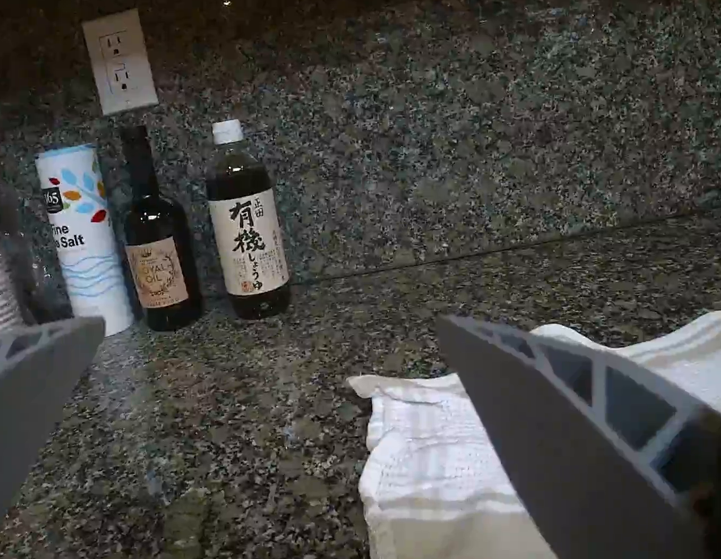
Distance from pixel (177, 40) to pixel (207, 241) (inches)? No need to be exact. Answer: They're about 9 inches apart.
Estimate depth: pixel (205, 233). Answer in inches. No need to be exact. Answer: Pixel (205, 233) sits about 24 inches away.
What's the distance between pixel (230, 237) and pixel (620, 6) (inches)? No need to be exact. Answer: They're about 20 inches apart.
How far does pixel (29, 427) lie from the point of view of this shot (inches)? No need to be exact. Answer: Pixel (29, 427) sits about 3 inches away.
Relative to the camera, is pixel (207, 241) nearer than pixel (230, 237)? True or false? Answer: false
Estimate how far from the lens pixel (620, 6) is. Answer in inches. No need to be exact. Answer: It's roughly 22 inches from the lens.
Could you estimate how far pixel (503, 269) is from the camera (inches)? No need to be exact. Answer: It's 23 inches away.
